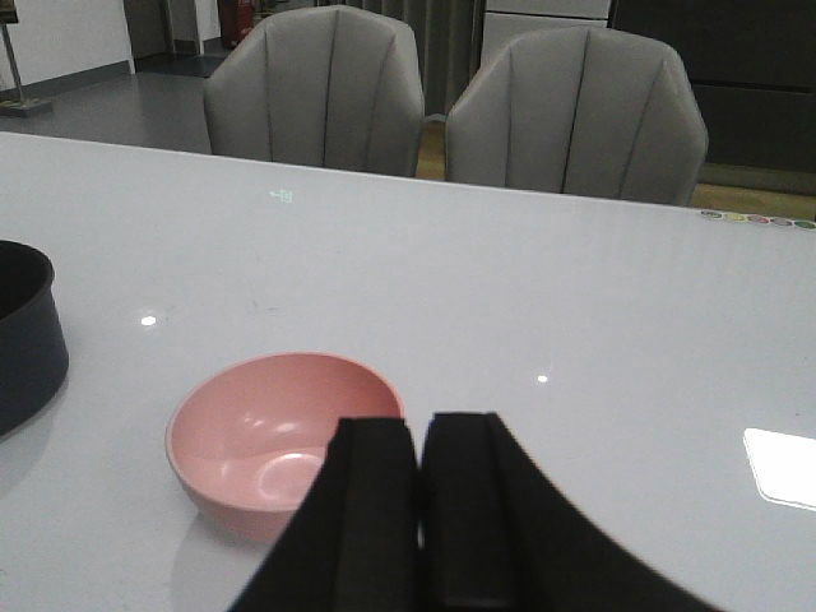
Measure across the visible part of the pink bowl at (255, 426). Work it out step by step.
True size ≈ 13.0 cm
Edge pixels: (195, 503), (343, 358)
Size in the image = √((343 − 195)² + (503 − 358)²) = 207 px
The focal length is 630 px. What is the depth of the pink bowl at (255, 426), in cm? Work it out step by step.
Distance = focal length × true size ÷ size in the image = 630 × 13.0 ÷ 207 = 39.6 cm
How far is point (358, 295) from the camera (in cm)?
60.8
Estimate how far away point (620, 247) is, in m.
0.718
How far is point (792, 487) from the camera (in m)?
0.411
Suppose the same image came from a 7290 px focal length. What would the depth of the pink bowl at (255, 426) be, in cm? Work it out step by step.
Distance = focal length × true size ÷ size in the image = 7290 × 13.0 ÷ 207 = 457.8 cm
